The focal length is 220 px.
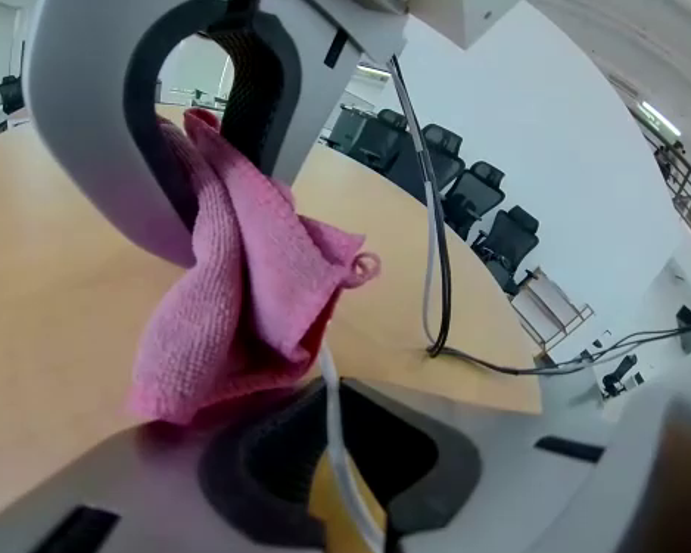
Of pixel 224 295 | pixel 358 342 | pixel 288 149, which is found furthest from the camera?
pixel 358 342

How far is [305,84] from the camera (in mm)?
72

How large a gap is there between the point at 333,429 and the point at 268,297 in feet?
0.19

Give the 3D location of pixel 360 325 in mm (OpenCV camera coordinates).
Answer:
(12, 38, 174)

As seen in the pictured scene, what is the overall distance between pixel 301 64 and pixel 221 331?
97 millimetres

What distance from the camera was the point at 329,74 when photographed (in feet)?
0.24

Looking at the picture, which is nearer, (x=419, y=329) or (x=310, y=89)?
(x=310, y=89)

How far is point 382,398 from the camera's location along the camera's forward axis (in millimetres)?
67

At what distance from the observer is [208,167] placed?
70 mm

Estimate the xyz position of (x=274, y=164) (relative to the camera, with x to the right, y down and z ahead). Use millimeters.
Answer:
(-32, -52, 93)

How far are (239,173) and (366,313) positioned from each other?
5.78 inches

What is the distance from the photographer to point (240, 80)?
67 mm

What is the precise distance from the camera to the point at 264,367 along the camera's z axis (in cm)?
6.5

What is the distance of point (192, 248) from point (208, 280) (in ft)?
0.10

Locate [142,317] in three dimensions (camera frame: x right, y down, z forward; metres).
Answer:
(-0.111, 0.024, 0.095)

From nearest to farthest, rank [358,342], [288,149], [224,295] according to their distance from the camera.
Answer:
[224,295]
[288,149]
[358,342]

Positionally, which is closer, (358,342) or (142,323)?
(142,323)

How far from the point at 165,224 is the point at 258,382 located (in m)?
0.06

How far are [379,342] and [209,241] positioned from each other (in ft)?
0.46

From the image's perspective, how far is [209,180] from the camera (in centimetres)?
6.8

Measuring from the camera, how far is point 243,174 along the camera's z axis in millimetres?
71

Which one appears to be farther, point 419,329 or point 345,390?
point 419,329

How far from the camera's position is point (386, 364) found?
0.513ft
